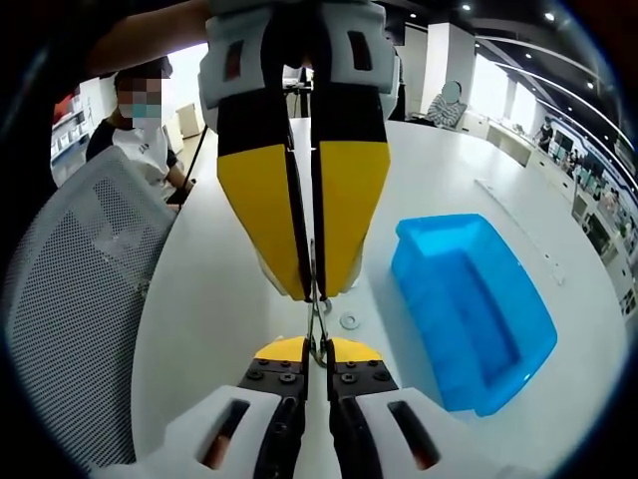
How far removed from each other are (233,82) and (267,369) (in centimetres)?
10.7

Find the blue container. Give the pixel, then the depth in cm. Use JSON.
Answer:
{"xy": [474, 300], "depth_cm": 16.7}

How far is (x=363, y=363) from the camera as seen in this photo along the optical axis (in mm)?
79

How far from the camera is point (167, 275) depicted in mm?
186

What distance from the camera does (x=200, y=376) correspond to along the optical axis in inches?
4.76

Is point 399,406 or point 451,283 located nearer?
point 399,406

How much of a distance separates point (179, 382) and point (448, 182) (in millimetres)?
482

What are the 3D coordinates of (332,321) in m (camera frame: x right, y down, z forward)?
(0.010, 0.063, 0.162)

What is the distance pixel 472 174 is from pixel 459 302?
383 mm

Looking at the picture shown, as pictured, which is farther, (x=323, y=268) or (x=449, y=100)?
(x=449, y=100)

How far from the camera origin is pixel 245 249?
21.5cm

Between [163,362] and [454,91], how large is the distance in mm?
2595

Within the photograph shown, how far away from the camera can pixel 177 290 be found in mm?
174

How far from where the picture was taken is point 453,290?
177mm

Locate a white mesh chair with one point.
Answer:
(80, 279)

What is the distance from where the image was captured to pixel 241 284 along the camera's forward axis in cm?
18.5

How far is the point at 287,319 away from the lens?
0.535ft

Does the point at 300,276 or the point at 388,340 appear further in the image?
the point at 388,340

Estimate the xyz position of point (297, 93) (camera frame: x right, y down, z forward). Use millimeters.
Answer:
(-97, -628, 714)
